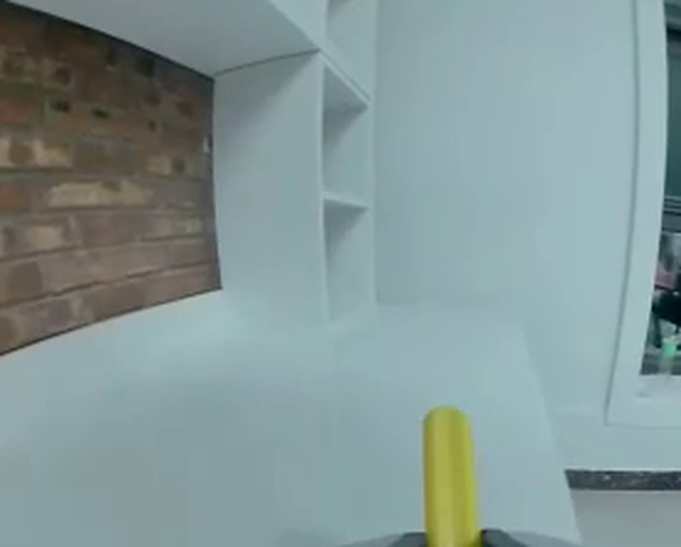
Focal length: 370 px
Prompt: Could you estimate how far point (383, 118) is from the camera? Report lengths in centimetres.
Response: 113.7 centimetres

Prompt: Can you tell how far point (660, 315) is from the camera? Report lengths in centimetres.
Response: 114.9 centimetres

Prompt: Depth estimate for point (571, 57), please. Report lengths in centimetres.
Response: 93.3 centimetres

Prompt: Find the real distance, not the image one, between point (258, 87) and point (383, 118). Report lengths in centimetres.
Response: 54.7 centimetres

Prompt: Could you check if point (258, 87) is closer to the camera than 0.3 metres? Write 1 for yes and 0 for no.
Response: 0

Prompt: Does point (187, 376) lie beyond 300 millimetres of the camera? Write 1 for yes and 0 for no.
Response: 1

